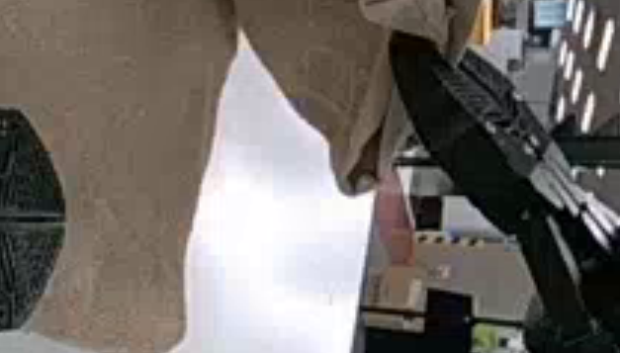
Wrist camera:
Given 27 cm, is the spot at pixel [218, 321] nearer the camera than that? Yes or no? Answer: No
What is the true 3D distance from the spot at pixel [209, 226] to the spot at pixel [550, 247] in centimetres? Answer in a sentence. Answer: Taking depth into account, the spot at pixel [209, 226] and the spot at pixel [550, 247] are 21.7 cm apart.
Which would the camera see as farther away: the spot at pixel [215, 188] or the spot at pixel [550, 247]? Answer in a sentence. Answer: Of the spot at pixel [215, 188] and the spot at pixel [550, 247], the one with the larger depth is the spot at pixel [215, 188].
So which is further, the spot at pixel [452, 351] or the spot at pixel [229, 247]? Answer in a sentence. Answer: Of the spot at pixel [452, 351] and the spot at pixel [229, 247], the one with the larger depth is the spot at pixel [452, 351].
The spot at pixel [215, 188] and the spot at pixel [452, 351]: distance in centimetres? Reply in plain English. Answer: Straight-line distance, the spot at pixel [215, 188] to the spot at pixel [452, 351]: 355.3 cm.
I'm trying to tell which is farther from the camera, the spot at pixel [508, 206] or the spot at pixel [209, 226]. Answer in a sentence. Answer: In terms of distance to the camera, between the spot at pixel [508, 206] and the spot at pixel [209, 226] the larger belongs to the spot at pixel [209, 226].
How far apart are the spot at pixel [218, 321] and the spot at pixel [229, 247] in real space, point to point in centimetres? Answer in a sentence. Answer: A string stretched from the spot at pixel [218, 321] to the spot at pixel [229, 247] would measure 5.1 cm.
